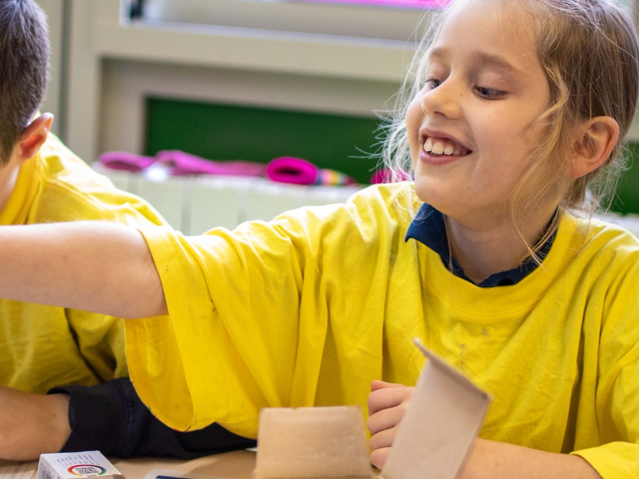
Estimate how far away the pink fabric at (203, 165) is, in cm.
184.2
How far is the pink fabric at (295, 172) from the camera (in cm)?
178.8
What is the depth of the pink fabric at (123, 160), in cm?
185.8
